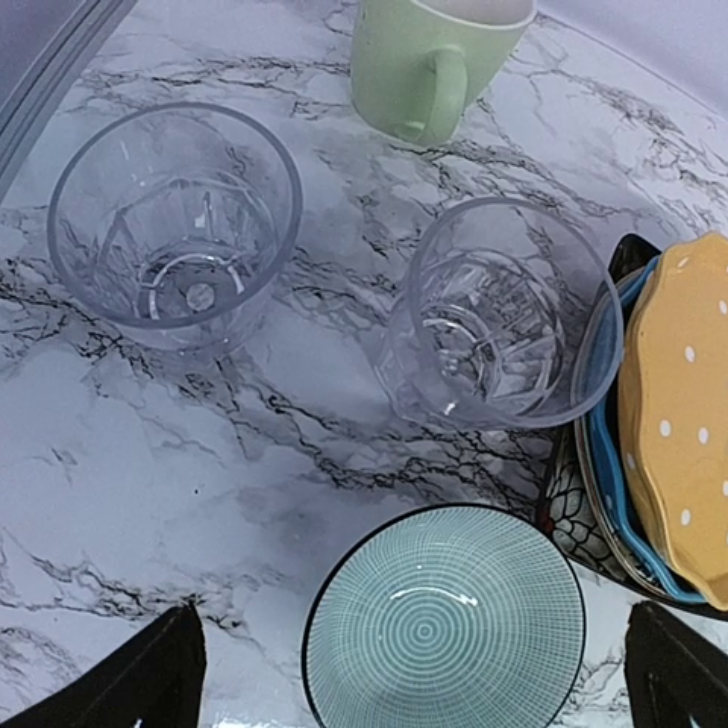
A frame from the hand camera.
### sideways move needed to align with the blue plate near (616, 499) in cm? Answer in a sentence.
Centering the tool tip on the blue plate near (616, 499) calls for a sideways translation of 8.8 cm to the right.

### On the wrist camera, does the arm need to shift up or down to be pointed dead at the pale green mug near (426, 56)? Answer in a sentence.
In the camera picture, the vertical way to aim at the pale green mug near (426, 56) is up.

### How far away along the pointing direction is the blue plate near (616, 499) from the gripper fingertips in cm? Answer in a sentence.
The approach depth from the fingertips to the blue plate near (616, 499) is about 10.2 cm.

### How far away from the fingertips is the lime green bowl near (448, 622) in cm? Answer in a sentence.
From the end effector fingertips to the lime green bowl near (448, 622) it is 13.4 cm.

### What is the forward (approach-axis) distance from the jaw tips to the pale green mug near (426, 56) in cm? Answer in a sentence.
Along where the gripper points, the separation between its tips and the pale green mug near (426, 56) is 17.6 cm.

